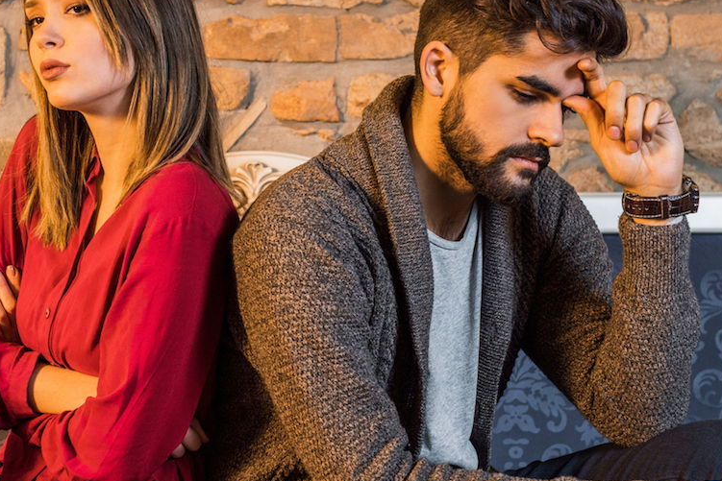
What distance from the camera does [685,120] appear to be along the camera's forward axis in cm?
245

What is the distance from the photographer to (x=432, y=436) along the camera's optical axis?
1666mm

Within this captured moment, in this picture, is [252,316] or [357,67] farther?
[357,67]

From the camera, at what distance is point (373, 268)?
157 cm

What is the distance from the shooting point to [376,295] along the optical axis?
5.15ft

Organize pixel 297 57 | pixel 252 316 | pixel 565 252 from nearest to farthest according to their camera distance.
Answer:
1. pixel 252 316
2. pixel 565 252
3. pixel 297 57

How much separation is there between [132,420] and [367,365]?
291 millimetres

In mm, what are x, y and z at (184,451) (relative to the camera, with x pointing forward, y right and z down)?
(1617, -231, 276)

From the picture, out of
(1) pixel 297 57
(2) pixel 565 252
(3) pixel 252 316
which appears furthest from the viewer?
(1) pixel 297 57

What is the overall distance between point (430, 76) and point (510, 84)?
12cm

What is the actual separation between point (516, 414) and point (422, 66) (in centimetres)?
77

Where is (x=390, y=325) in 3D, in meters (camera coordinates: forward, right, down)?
(1.59, 0.04, 0.11)

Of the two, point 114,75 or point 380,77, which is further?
point 380,77

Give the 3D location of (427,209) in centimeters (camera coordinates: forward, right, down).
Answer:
(174, 9, -4)

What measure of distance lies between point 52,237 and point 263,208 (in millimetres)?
377

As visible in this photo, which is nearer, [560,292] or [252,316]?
[252,316]

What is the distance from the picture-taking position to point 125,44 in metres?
1.68

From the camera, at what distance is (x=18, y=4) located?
2.30 metres

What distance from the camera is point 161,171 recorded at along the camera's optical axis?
165 centimetres

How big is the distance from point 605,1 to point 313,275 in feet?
1.72

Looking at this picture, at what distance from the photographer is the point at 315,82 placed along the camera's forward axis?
2.37m

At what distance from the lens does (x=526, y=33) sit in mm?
1628

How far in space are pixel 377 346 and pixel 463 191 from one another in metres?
0.28
